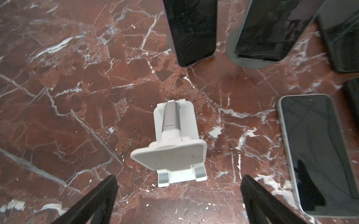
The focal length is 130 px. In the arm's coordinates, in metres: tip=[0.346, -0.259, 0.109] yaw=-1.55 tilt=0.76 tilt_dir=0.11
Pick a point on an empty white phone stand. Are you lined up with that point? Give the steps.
Empty white phone stand: pixel (170, 143)
Where the gripper would land if lowered straight down: (182, 170)
Offset right in the picture ≈ -0.005 m
Offset up in the picture ≈ 0.028 m
Picture right, in the arm's axes = (cos(yaw), sin(yaw)) = (cos(-1.55), sin(-1.55)) = (0.021, -1.000)
Picture up, in the arm's axes = (-sin(yaw), cos(yaw)) = (1.000, 0.021)
Move = offset right * picture right + offset up * picture up = -0.005 * (0.021, -1.000) + 0.028 * (1.000, 0.021) = (0.028, 0.006) m
New position = tip + move = (0.346, -0.259) + (0.028, 0.006) = (0.374, -0.253) m
Length of the move = sqrt(0.028^2 + 0.006^2) = 0.029 m
Lined up (within 0.02 m)? 0.029 >= 0.02, so no
